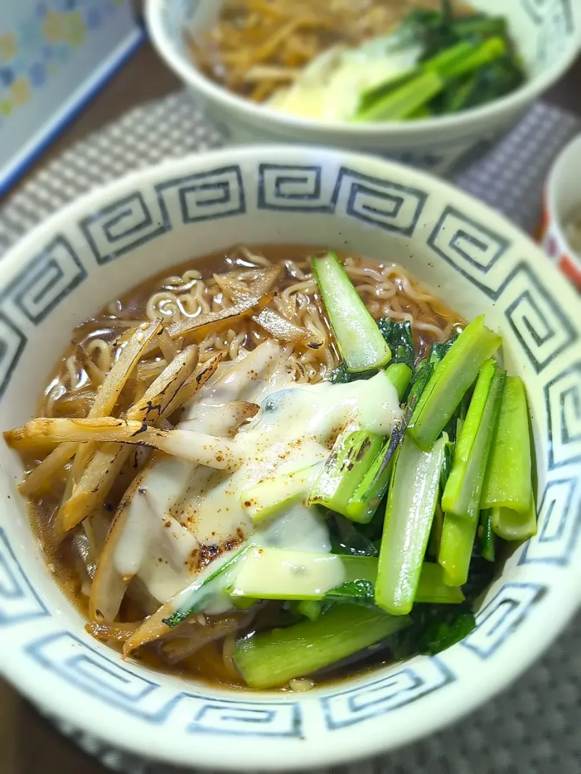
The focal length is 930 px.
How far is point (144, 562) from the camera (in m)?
0.29
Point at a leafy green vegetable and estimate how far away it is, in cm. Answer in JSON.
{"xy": [310, 644], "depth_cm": 29.2}
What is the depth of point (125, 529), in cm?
29.2
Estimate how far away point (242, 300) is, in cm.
36.3
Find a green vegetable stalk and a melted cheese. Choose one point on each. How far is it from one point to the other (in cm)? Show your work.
Green vegetable stalk: pixel (407, 525), depth ≈ 28.8 cm
Melted cheese: pixel (263, 455), depth ≈ 30.6 cm
Offset across the image ≈ 5.0 cm
Depth offset = 30.6 − 28.8 = 1.8 cm
Total distance = √(offset across the image² + depth offset²) = √(5.0² + 1.8²) = 5.3 cm
